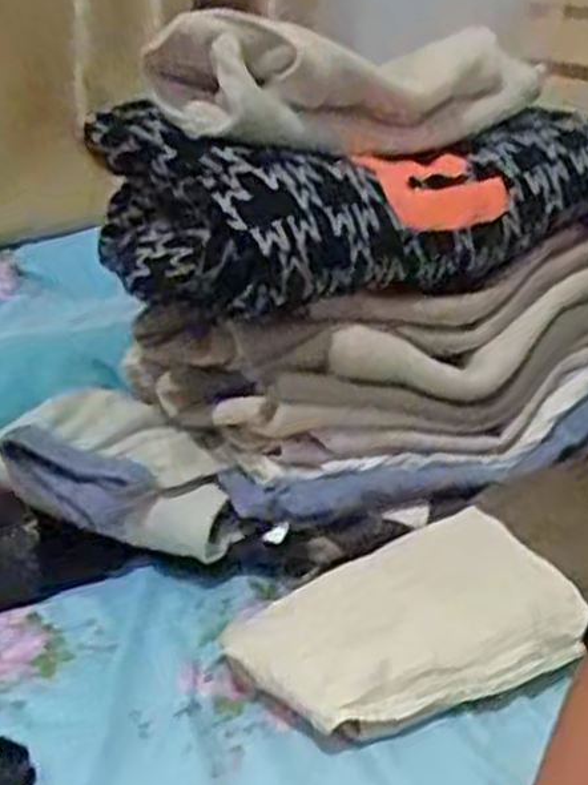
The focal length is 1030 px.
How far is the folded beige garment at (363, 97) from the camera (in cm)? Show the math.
Edge pixels: (142, 68), (538, 97)
Real size ≈ 31.5 cm
Size in pixels = √((538 − 142)² + (97 − 68)²) = 397 px
Depth = focal length × real size / size in pixels = 1030 × 31.5 / 397 = 81.7 cm
